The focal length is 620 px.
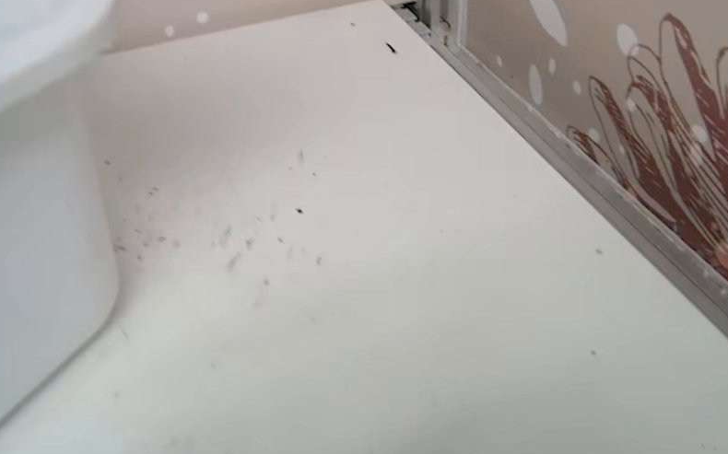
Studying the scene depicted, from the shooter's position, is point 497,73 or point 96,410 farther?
point 497,73

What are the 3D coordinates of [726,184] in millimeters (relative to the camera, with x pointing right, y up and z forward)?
(201, 23, 336)

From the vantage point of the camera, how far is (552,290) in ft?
0.997

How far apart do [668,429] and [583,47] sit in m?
0.250

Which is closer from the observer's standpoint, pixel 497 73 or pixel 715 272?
pixel 715 272

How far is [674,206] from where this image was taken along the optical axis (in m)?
0.380

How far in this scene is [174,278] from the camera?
31.9 centimetres

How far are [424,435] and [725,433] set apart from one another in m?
0.119

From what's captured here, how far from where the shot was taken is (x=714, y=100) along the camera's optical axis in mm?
323

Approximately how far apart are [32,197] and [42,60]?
2.29 inches

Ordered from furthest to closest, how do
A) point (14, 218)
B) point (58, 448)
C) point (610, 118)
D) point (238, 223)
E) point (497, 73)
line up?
point (497, 73)
point (610, 118)
point (238, 223)
point (58, 448)
point (14, 218)

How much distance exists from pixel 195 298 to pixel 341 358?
7.9 cm

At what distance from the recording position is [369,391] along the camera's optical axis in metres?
0.270

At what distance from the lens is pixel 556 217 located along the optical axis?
0.340 meters

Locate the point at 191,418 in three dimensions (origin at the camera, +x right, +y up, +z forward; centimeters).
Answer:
(-7.0, -7.1, 26.6)

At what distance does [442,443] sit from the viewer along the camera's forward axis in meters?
0.253

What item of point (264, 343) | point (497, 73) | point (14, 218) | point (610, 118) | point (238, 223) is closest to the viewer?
point (14, 218)

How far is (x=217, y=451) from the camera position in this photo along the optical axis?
25.6 centimetres

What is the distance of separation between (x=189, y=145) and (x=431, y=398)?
0.223 meters

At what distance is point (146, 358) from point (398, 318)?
0.114 meters

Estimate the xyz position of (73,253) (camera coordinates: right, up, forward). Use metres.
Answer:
(-0.116, -0.009, 0.256)

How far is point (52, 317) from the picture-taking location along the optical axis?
0.260m
